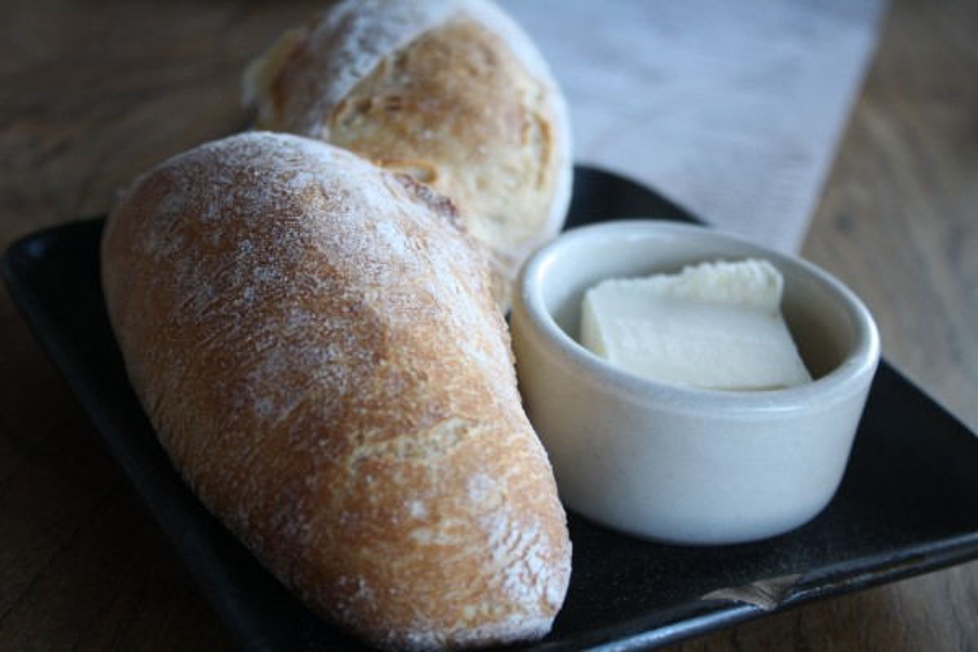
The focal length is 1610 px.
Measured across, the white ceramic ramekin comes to 6.6 cm.
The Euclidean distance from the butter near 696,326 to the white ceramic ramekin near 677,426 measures 3.6 cm.
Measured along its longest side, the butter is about 4.1 cm.
